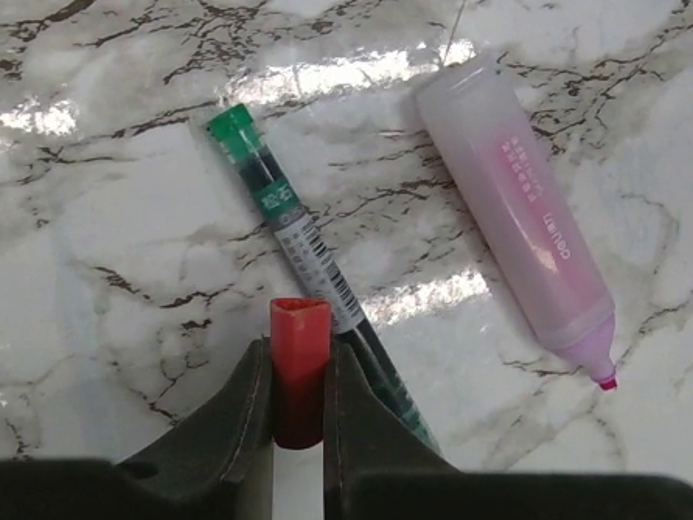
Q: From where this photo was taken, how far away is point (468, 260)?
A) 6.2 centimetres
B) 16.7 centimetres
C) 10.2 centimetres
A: B
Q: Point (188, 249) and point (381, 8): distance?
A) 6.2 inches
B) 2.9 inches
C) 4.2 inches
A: B
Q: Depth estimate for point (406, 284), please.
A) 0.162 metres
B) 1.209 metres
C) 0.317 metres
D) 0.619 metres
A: A
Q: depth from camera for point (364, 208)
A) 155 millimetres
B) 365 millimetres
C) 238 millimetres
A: A
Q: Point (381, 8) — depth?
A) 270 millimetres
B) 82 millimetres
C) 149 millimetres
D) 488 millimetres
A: C
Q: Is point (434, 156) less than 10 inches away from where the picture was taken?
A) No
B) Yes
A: B
